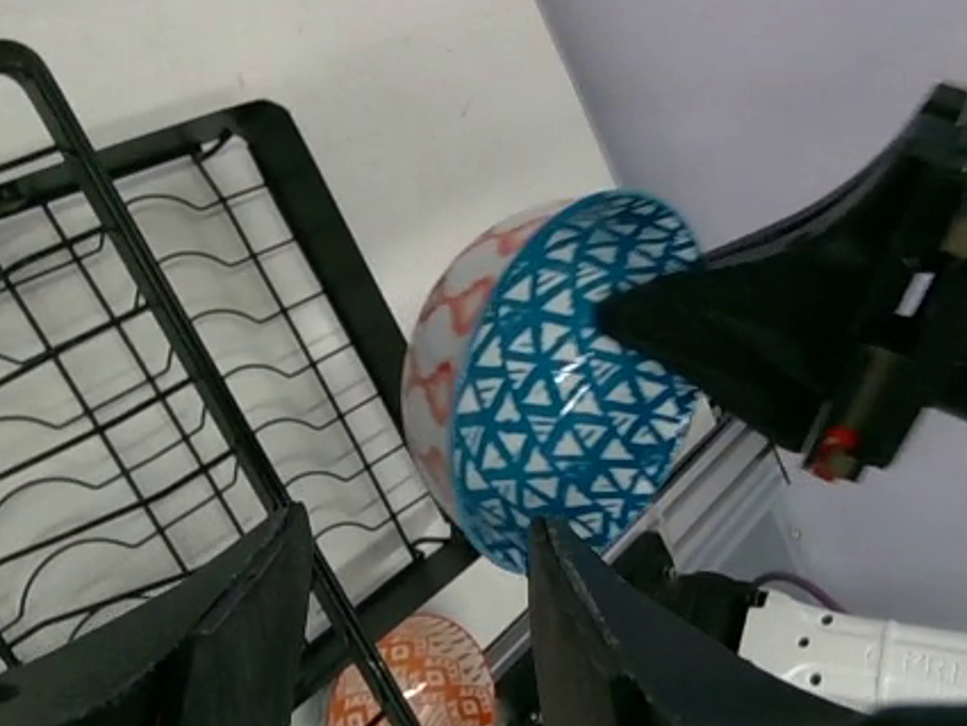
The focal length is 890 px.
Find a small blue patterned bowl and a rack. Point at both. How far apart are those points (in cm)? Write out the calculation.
Small blue patterned bowl: at (569, 426), depth ~ 28.1 cm
Rack: at (37, 365), depth ~ 44.1 cm
Offset in the image plane ~ 24.5 cm
Depth offset = 44.1 - 28.1 = 16.0 cm
Total distance = sqrt(offset in the image plane**2 + depth offset**2) = sqrt(24.5**2 + 16.0**2) = 29.3 cm
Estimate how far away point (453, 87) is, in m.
0.648
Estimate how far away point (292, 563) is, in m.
0.135
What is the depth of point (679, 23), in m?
0.696
